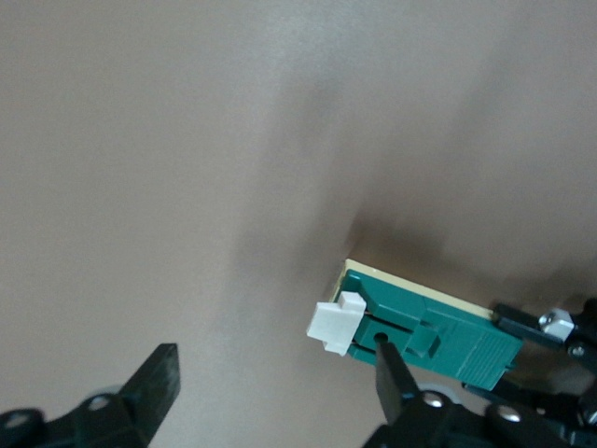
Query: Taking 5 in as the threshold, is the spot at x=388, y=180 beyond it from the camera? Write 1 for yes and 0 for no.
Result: 1
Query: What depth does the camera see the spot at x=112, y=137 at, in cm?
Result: 24.0 cm
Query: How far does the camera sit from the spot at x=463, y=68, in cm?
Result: 20.3 cm
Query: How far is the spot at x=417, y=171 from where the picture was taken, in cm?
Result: 22.3 cm
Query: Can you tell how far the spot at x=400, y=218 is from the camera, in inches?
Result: 9.2 in
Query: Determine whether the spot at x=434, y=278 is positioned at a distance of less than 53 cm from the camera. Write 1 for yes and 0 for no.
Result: 1
